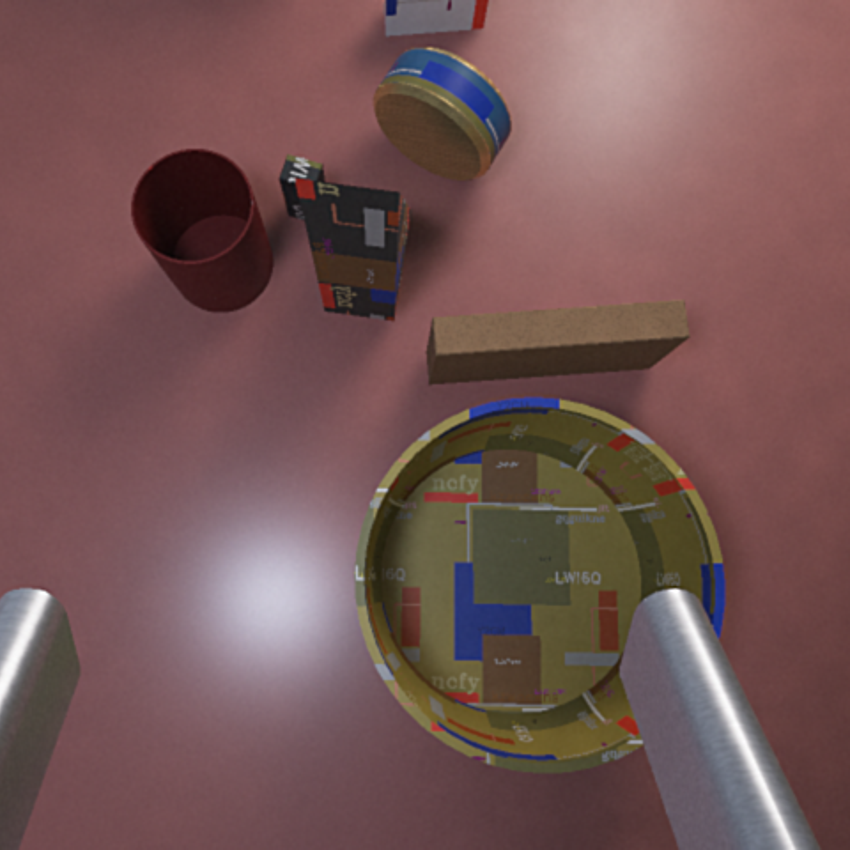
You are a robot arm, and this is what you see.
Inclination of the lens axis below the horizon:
79 degrees
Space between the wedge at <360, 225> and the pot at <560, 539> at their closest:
9 centimetres
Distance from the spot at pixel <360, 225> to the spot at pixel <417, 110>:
13 centimetres
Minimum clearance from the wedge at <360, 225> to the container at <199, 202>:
4 centimetres
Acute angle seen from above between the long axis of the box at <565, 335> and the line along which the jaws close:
4 degrees
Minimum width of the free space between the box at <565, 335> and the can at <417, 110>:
10 centimetres
